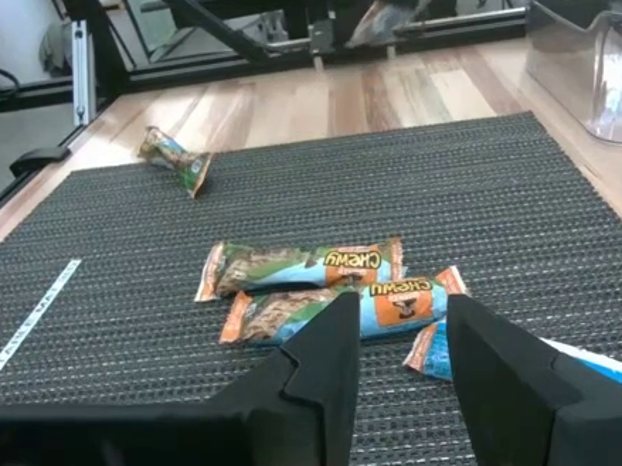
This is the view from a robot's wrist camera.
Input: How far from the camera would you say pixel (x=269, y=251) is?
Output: 30.2 cm
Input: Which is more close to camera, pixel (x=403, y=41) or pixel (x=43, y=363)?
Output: pixel (x=43, y=363)
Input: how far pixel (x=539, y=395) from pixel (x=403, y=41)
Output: 69.5 cm
